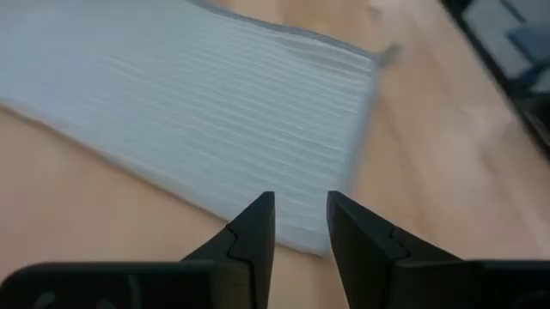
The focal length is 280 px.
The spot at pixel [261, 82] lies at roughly 0.216 meters from the camera.
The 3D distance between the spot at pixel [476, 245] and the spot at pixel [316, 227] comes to 0.096 meters.
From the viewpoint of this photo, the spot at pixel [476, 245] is 0.162 meters away.
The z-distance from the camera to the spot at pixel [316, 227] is 0.159 meters.
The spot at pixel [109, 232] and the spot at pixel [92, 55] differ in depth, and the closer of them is the spot at pixel [109, 232].
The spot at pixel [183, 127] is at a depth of 0.187 meters.
